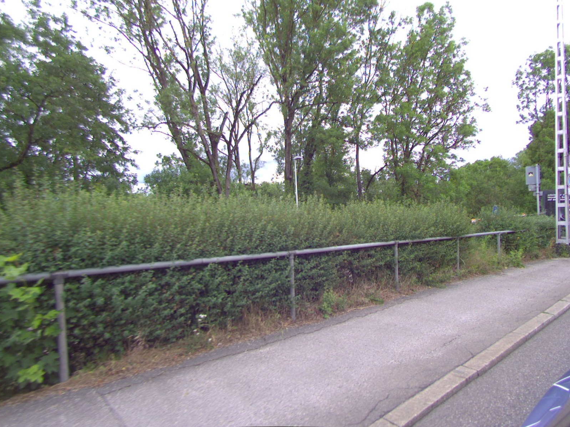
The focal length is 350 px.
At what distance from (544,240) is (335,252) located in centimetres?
1059

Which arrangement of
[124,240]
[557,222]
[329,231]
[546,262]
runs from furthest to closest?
[557,222]
[546,262]
[329,231]
[124,240]

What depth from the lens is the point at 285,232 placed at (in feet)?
15.2

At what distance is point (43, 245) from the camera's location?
2963 millimetres

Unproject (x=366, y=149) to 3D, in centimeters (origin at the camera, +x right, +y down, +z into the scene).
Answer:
(521, -396, 2258)

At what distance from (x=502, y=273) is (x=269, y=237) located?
6.56 meters

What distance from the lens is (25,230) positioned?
2.97 m

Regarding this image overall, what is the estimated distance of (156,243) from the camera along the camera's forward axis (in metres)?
3.55

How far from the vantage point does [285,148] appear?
1052 inches

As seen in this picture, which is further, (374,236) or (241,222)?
(374,236)

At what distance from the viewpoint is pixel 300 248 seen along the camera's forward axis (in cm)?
470

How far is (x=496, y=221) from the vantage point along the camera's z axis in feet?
34.7

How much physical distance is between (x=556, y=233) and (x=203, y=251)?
1443 centimetres

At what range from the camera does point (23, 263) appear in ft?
9.03

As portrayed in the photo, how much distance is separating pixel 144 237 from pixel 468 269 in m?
7.48

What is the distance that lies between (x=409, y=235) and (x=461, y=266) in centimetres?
218

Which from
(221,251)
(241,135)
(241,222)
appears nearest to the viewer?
(221,251)

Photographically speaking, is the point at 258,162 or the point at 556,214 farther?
the point at 258,162

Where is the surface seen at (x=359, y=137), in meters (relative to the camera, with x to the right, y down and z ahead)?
(4.98, -4.92, 23.64)

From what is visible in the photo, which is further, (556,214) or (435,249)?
(556,214)

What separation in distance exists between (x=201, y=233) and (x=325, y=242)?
182cm

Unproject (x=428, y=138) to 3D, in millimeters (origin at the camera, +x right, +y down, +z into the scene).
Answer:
(12329, -6160, 30437)

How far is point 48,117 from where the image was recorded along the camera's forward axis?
15.7 metres
